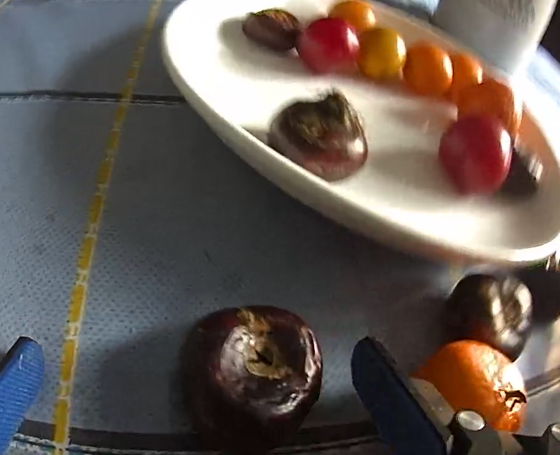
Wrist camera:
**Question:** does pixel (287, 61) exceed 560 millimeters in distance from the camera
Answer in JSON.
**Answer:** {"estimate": false}

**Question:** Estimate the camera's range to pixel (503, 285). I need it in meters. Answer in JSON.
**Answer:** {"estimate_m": 0.138}

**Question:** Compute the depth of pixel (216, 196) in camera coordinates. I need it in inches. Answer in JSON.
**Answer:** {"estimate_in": 6.2}

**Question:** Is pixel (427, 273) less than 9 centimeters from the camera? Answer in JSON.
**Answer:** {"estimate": false}

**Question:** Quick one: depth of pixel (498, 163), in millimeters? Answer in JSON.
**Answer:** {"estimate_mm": 166}

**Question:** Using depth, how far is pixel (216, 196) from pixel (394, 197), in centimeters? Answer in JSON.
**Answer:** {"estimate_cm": 8.0}

